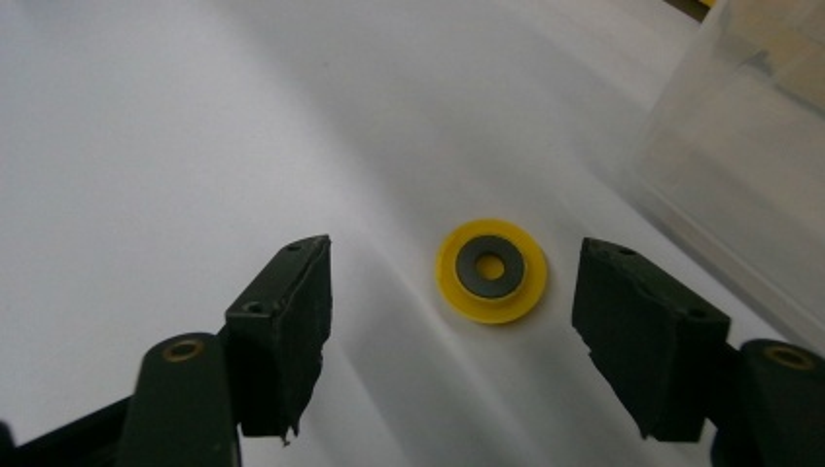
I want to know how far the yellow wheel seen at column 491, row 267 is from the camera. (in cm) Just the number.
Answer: 11.6
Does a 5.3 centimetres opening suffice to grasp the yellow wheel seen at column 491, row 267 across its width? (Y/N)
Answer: Y
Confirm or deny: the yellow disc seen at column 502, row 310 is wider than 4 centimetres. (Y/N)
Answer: N
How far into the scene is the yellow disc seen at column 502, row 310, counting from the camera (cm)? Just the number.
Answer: 11.0
